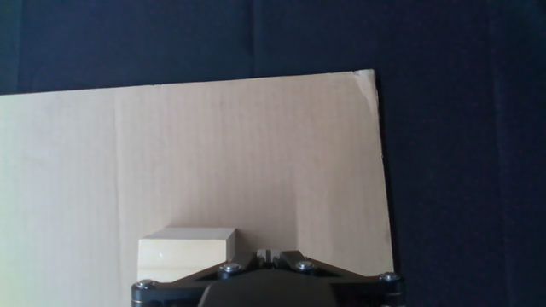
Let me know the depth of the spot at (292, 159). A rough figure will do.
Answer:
Around 329 mm
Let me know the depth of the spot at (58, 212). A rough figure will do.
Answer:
Around 328 mm
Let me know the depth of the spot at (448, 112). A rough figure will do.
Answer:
Around 336 mm
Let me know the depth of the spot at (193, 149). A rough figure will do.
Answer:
Around 331 mm
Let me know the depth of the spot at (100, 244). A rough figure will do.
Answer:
Around 325 mm
